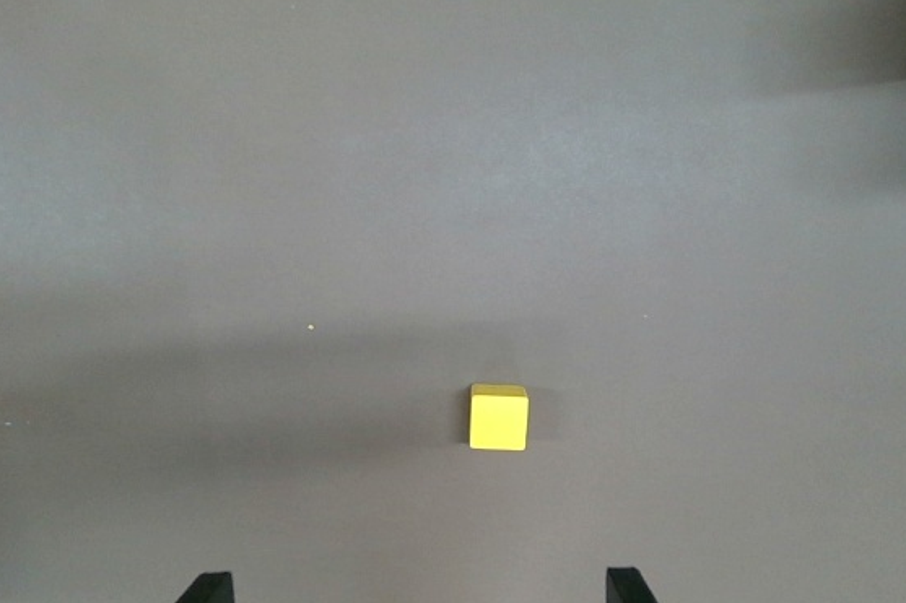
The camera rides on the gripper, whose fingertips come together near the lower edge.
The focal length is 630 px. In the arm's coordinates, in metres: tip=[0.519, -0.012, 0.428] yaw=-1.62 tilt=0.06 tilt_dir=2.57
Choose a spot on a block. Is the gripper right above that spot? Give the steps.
Block: pixel (498, 418)
Spot straight below the gripper: (460, 340)
Error right in the picture ≈ 0.034 m
Error up in the picture ≈ -0.062 m
Picture right, in the arm's axes = (cos(yaw), sin(yaw)) = (cos(-1.62), sin(-1.62)) = (-0.049, -0.999)
Picture up, in the arm's axes = (-sin(yaw), cos(yaw)) = (0.999, -0.049)
Move = error right × picture right + error up × picture up = 0.034 × (-0.049, -0.999) + (-0.062) × (0.999, -0.049) = (-0.064, -0.031) m
Target = tip + move = (0.519, -0.012) + (-0.064, -0.031) = (0.455, -0.043) m
Distance to move = √((-0.064)² + (-0.031)²) = 0.071 m
Lined up (within 0.02 m)? 0.071 ≥ 0.02, so no
